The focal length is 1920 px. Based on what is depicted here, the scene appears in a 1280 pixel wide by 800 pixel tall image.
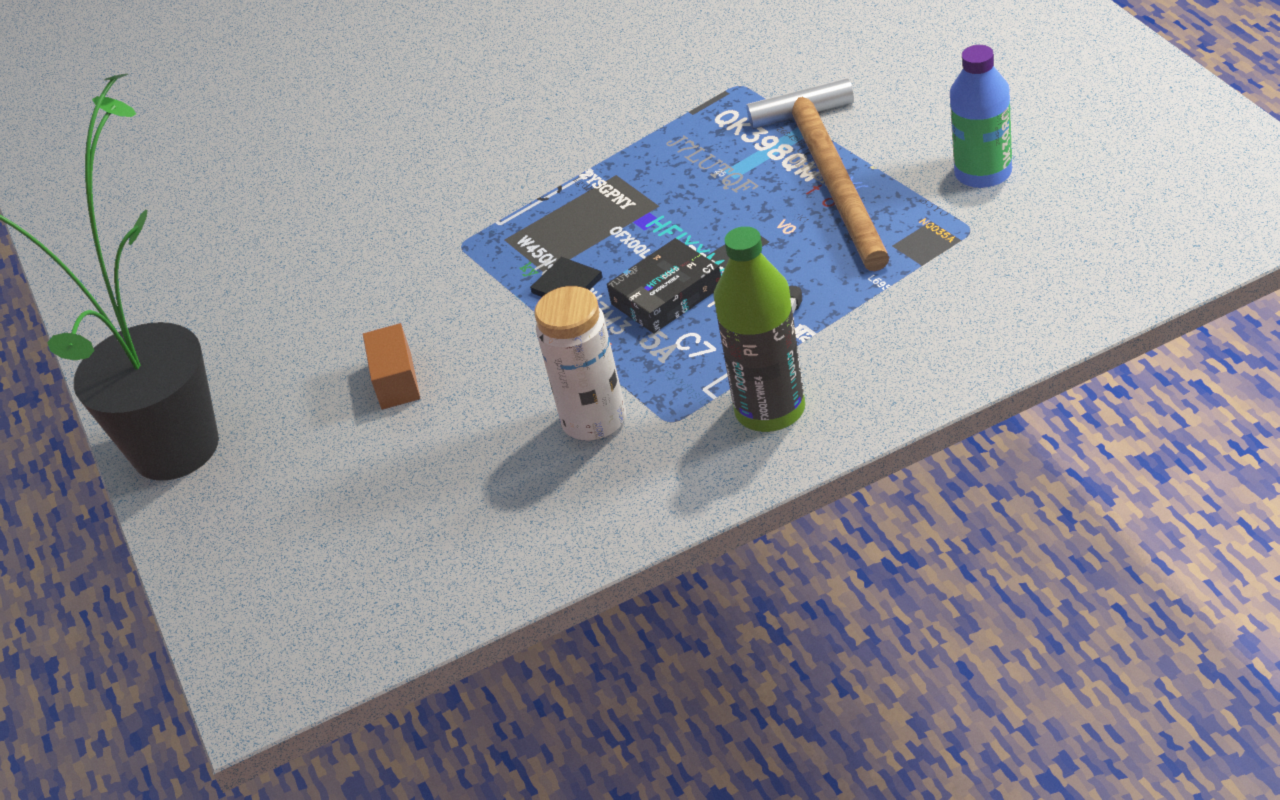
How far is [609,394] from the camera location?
1691mm

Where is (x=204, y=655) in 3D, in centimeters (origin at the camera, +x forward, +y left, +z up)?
(161.4, 36.7, -21.5)

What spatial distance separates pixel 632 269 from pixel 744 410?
22.8cm

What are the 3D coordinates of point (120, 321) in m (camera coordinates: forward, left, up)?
(1.699, 0.461, 0.070)

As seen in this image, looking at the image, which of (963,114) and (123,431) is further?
(963,114)

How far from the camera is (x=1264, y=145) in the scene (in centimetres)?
186.6

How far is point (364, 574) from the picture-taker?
1651 mm

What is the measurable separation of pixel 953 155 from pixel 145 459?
83.0 cm

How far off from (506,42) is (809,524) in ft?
2.71

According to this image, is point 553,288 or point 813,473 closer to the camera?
point 813,473

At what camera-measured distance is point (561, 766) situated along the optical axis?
242.4 cm

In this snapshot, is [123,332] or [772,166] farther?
[772,166]

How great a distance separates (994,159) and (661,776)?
932 millimetres

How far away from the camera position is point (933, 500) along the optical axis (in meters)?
2.64

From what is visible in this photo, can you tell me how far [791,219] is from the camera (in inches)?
74.89

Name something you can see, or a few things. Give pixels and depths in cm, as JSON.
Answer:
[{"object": "tile", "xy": [566, 277], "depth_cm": 188.1}, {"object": "bottle", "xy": [980, 120], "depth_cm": 183.3}]

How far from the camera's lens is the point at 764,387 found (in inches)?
65.26

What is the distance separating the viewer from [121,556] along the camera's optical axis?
2822 millimetres
